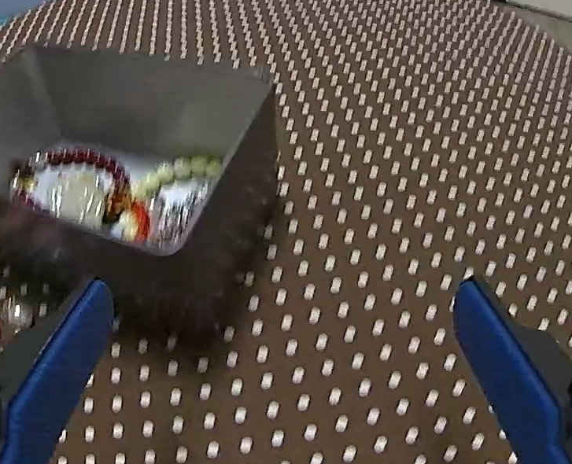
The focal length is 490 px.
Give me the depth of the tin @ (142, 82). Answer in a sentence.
The estimated depth of the tin @ (142, 82) from the camera is 0.213 meters.
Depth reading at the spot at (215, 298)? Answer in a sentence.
The spot at (215, 298) lies at roughly 0.180 meters from the camera.
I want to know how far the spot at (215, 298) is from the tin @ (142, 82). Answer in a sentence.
From the spot at (215, 298) to the tin @ (142, 82) it is 0.108 meters.
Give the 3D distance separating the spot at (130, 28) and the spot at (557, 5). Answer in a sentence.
The estimated distance from the spot at (557, 5) to the spot at (130, 28) is 2.078 meters.
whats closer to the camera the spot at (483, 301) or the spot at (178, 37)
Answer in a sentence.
Between the spot at (483, 301) and the spot at (178, 37), the one closer to the camera is the spot at (483, 301).
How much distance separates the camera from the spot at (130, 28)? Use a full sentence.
The distance from the camera to the spot at (130, 28) comes out to 0.350 meters.
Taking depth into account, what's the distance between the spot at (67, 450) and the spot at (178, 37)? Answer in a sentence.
The Euclidean distance from the spot at (67, 450) to the spot at (178, 37) measures 0.291 meters.
